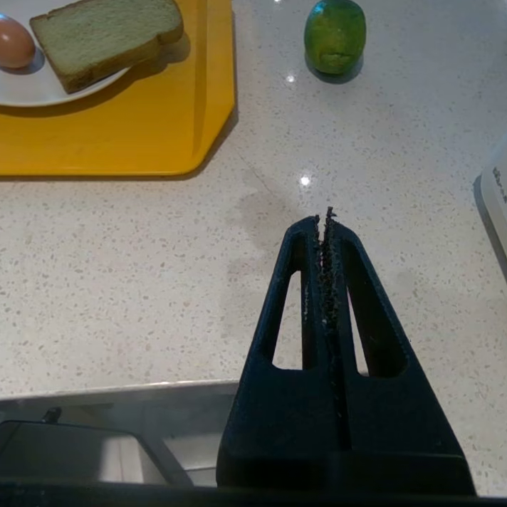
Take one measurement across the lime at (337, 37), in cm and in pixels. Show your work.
Actual size: about 5.9 cm
Endpoints: (304, 37), (365, 37)
Size in pixels = 365 - 304 = 61 px
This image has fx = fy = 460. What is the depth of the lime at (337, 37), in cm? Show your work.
Depth = focal length * actual size / size in pixels = 460 * 5.9 / 61 = 44.5 cm
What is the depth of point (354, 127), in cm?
44.9
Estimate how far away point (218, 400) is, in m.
0.333
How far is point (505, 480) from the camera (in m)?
0.308
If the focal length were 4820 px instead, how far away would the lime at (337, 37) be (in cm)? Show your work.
Depth = focal length * actual size / size in pixels = 4820 * 5.9 / 61 = 466.2 cm
